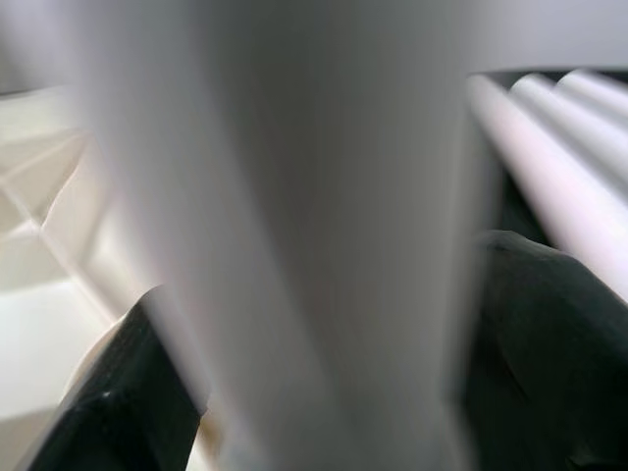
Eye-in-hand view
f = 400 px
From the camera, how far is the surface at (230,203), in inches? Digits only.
3
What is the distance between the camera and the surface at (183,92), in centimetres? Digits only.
6
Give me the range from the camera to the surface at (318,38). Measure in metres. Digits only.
0.06
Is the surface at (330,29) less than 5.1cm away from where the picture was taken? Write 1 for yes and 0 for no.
0
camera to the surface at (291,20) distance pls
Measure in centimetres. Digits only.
6
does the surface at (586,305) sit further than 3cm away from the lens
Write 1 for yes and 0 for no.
1
